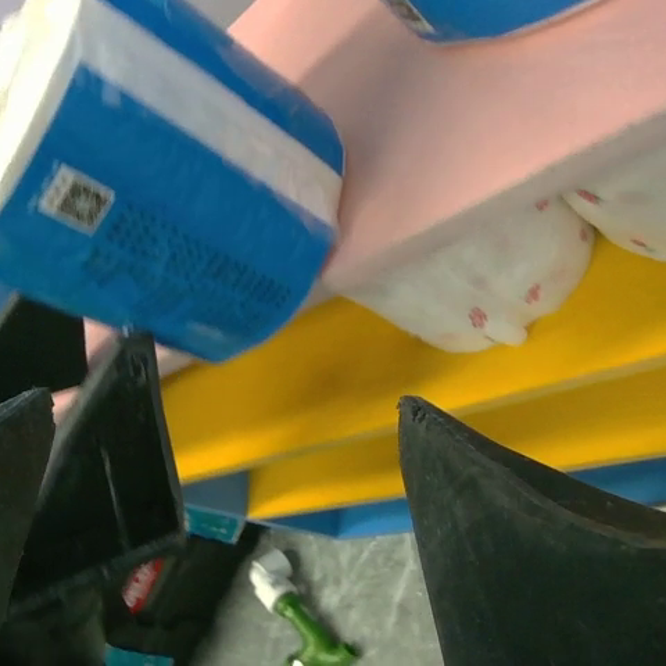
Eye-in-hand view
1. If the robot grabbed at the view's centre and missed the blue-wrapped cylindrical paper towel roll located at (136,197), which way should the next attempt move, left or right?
left
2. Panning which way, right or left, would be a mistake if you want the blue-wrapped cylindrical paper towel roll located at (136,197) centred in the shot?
right
